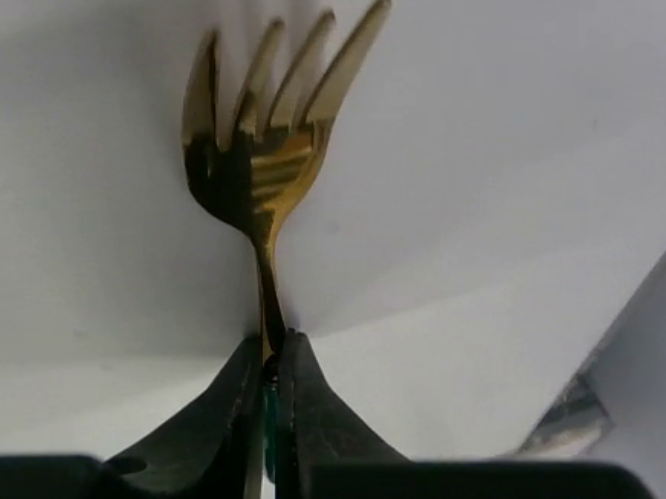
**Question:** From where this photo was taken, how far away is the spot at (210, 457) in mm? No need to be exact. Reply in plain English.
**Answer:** Close to 73 millimetres.

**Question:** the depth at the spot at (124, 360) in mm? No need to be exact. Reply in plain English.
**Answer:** Somewhere near 135 millimetres.

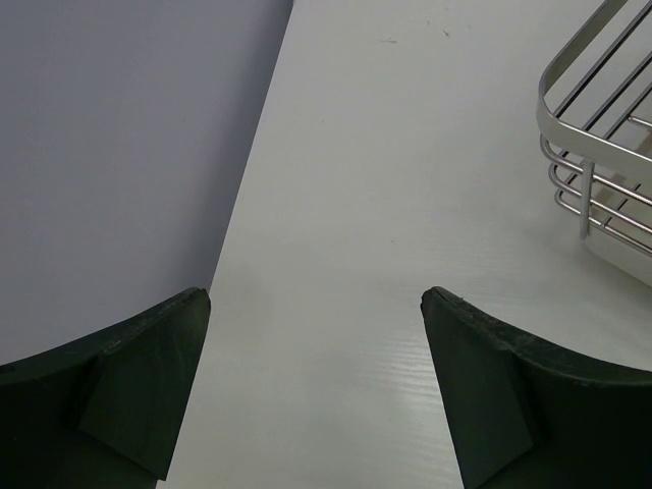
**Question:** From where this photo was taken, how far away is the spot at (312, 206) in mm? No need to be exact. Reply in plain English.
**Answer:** Close to 340 millimetres.

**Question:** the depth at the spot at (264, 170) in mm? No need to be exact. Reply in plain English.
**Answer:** Somewhere near 378 millimetres.

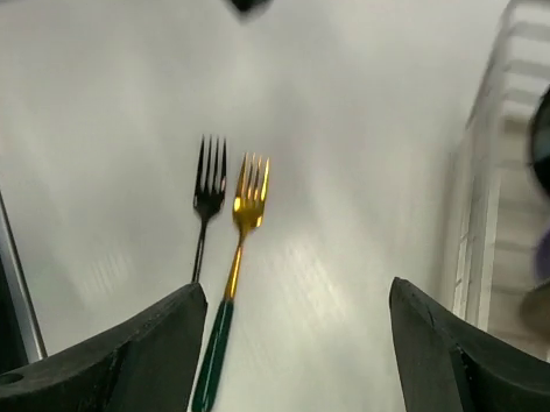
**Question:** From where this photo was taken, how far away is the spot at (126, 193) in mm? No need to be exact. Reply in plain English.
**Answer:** Close to 370 millimetres.

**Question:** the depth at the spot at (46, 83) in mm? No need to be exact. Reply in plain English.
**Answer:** Somewhere near 404 millimetres.

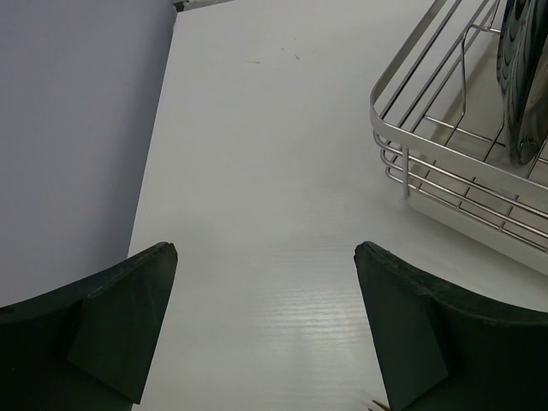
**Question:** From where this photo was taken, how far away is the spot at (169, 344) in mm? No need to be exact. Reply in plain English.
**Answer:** Close to 299 millimetres.

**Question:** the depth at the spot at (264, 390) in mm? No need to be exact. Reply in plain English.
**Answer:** Somewhere near 266 millimetres.

